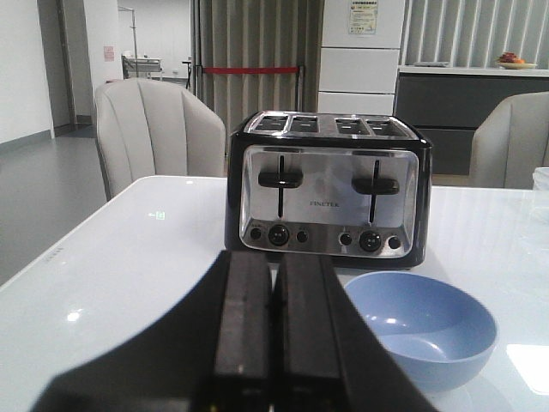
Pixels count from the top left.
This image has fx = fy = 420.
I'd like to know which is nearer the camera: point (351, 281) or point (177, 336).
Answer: Point (177, 336).
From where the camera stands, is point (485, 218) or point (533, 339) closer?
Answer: Point (533, 339) is nearer.
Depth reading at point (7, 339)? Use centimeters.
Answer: Maybe 40.8 cm.
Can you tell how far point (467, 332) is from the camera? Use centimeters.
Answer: It's roughly 38.9 cm from the lens.
